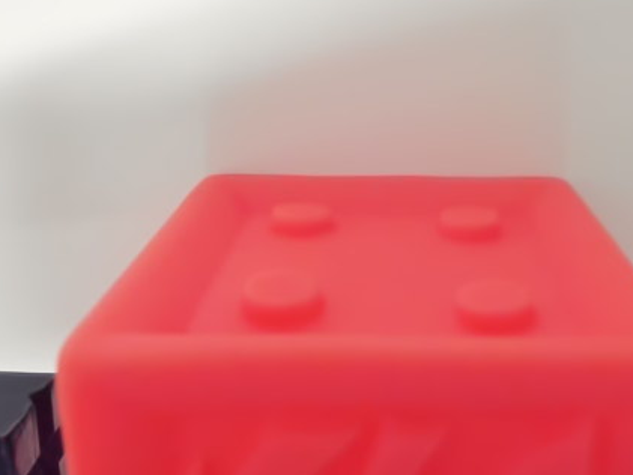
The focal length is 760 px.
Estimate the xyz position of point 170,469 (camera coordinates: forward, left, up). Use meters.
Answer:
(0.071, 0.013, -0.021)

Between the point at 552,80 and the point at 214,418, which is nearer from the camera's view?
the point at 214,418

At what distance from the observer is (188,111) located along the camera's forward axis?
112 mm

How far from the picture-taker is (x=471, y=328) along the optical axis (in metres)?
0.071

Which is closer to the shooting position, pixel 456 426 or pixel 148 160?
pixel 456 426

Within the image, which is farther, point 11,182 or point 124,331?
point 11,182

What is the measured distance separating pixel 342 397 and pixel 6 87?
0.245ft

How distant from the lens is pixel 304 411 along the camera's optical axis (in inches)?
2.67

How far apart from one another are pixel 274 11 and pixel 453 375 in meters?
0.062

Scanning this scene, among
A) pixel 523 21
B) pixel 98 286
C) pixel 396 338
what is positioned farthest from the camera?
pixel 98 286

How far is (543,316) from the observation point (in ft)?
0.238

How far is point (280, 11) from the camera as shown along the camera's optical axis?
10.6cm

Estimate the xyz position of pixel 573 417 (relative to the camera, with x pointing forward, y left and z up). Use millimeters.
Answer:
(67, -23, -16)

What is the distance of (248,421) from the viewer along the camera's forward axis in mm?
69

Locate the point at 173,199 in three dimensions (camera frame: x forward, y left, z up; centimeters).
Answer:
(11.7, 2.1, 0.6)

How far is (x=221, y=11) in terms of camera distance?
10.7 centimetres

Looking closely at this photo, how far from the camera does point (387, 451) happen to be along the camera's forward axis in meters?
0.069

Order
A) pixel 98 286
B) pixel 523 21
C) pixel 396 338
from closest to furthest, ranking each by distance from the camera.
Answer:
pixel 396 338
pixel 523 21
pixel 98 286

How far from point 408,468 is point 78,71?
0.074 metres

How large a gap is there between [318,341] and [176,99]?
0.186ft

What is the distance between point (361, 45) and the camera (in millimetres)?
106
